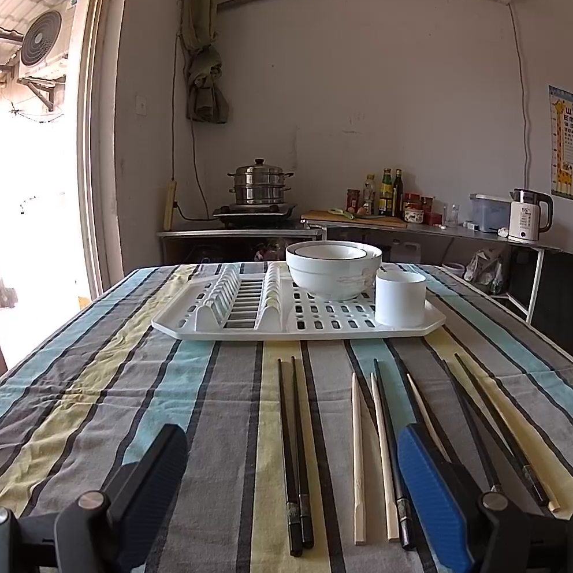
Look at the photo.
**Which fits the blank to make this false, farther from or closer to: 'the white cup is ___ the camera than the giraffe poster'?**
farther from

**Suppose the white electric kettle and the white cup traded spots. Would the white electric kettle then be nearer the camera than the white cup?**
yes

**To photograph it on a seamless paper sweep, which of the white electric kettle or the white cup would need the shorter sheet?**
the white cup

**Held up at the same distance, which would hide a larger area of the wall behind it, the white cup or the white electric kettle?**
the white electric kettle

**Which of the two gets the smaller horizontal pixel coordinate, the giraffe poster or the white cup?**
the white cup

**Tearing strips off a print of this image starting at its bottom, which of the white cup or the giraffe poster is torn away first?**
the white cup

